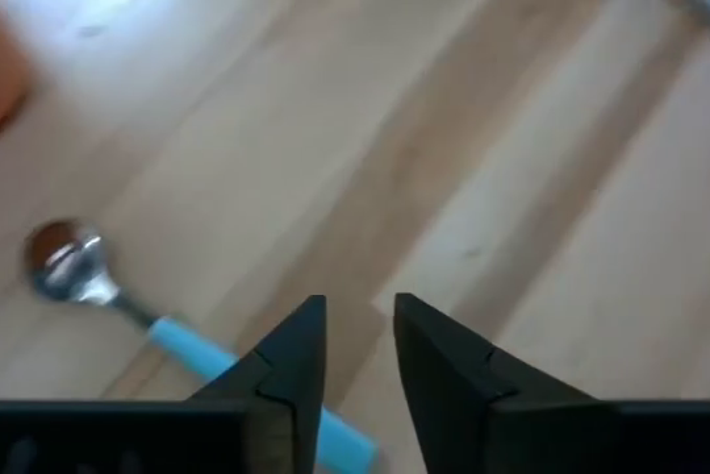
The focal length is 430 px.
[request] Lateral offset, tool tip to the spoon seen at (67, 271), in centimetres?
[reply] Left: 11.0 cm.
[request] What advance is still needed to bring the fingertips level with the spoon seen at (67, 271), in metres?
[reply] 0.053 m.
